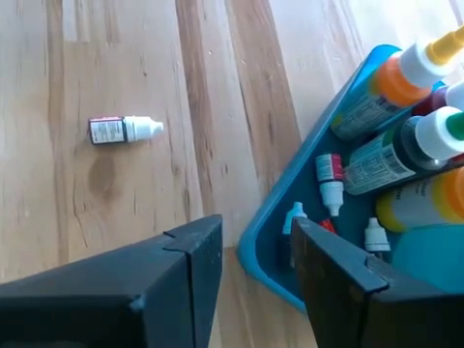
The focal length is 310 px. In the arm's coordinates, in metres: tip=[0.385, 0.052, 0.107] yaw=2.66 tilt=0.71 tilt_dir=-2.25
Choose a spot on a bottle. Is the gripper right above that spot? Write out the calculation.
Bottle: pixel (397, 85)
Going straight down, the gripper lands at: (217, 254)
Offset right in the picture ≈ 0.101 m
Offset up in the picture ≈ 0.098 m
Picture right, in the arm's axes = (cos(yaw), sin(yaw)) = (cos(2.66), sin(2.66)) = (-0.886, 0.463)
Picture up, in the arm's axes = (-sin(yaw), cos(yaw)) = (-0.463, -0.886)
Move = offset right · picture right + offset up · picture up = 0.101 · (-0.886, 0.463) + 0.098 · (-0.463, -0.886) = (-0.135, -0.040) m
New position = tip + move = (0.385, 0.052) + (-0.135, -0.040) = (0.250, 0.012) m
Distance to move = √((-0.135)² + (-0.040)²) = 0.141 m
Lined up (within 0.02 m)? 0.141 ≥ 0.02, so no
